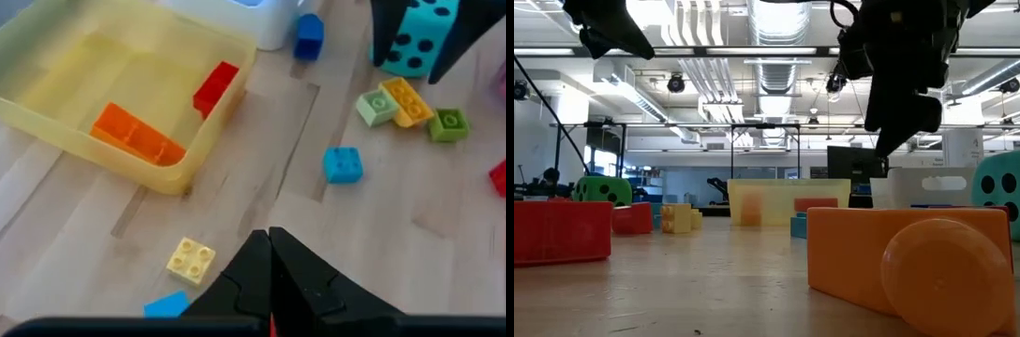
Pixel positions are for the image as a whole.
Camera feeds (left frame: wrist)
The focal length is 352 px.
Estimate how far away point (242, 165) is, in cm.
37.1
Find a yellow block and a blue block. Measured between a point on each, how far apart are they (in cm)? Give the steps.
Yellow block: pixel (192, 258), depth ≈ 30.0 cm
Blue block: pixel (167, 306), depth ≈ 26.7 cm
Gap in the image plane ≈ 3.3 cm
Depth gap = 30.0 - 26.7 = 3.3 cm
Straight-line distance = √(gap in the image plane² + depth gap²) = √(3.3² + 3.3²) = 4.7 cm
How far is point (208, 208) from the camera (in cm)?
34.5
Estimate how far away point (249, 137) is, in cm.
38.9
